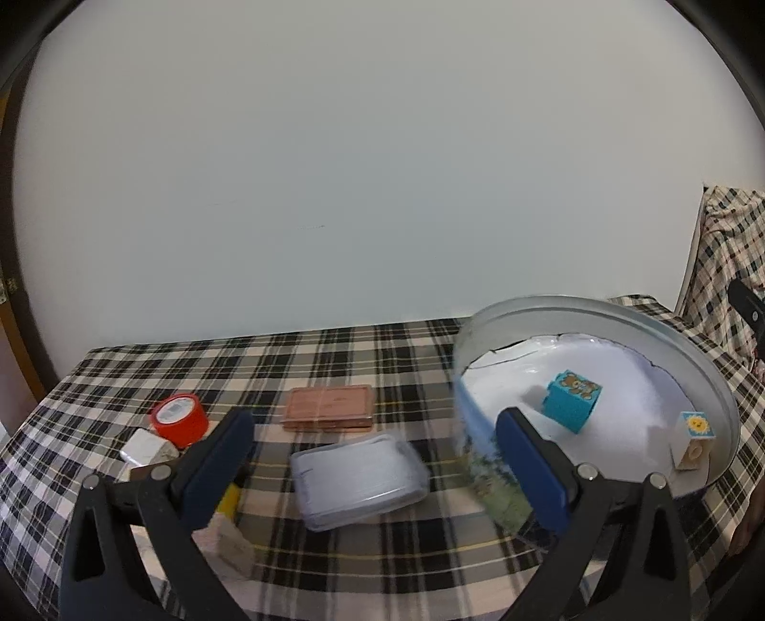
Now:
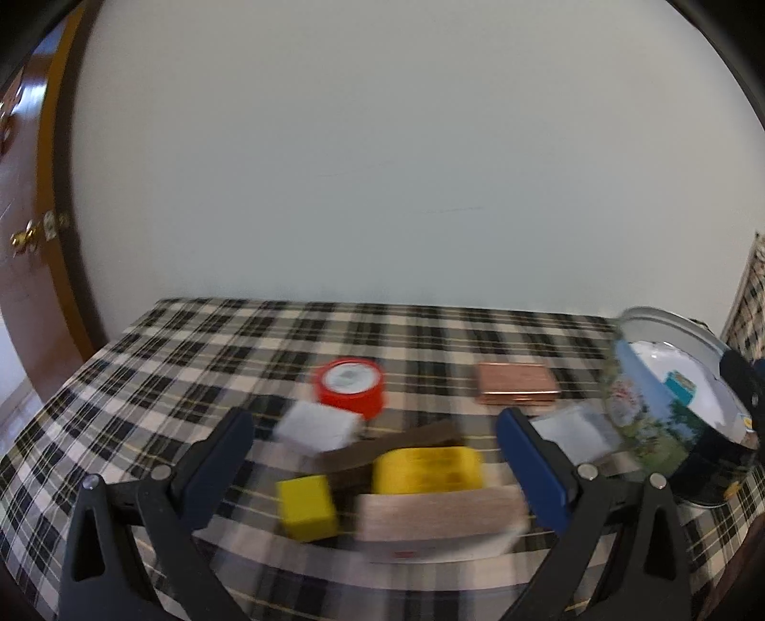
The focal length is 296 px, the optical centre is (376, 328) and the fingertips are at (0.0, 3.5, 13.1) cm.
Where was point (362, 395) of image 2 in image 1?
[174, 424]
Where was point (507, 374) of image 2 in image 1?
[318, 399]
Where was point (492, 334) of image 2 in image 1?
[342, 355]
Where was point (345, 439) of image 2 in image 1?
[152, 460]
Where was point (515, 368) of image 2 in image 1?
[331, 392]
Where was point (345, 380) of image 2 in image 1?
[170, 412]
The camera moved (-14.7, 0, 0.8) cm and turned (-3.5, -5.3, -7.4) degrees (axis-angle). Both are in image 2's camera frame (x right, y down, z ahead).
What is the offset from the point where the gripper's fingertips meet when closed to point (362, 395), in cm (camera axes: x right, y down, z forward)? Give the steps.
Same point in image 1: (174, 424)
Lens distortion: too large to triangulate
Depth by eye ≈ 20.7 cm
Right of the camera = (x − centre x) × depth / focal length = (362 − 376) × 20.7 / 296 = -1.0 cm
Down from the camera = (y − centre y) × depth / focal length = (395 − 328) × 20.7 / 296 = 4.7 cm
Offset = (right, down, depth) − fingertips = (-1.0, 4.7, 20.7) − (0.0, 3.5, 13.1) = (-1.0, 1.2, 7.6) cm
If I closed now, would that point be between the fingertips? no
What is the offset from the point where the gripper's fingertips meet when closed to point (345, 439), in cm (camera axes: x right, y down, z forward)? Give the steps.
Same point in image 1: (152, 460)
Lens distortion: too large to triangulate
Depth by eye ≈ 17.7 cm
Right of the camera ≈ -2.0 cm
Down from the camera ≈ 7.1 cm
Offset = (right, down, depth) − fingertips = (-2.0, 7.1, 17.7) − (0.0, 3.5, 13.1) = (-2.0, 3.6, 4.6) cm
If I closed now, would that point be between the fingertips? no
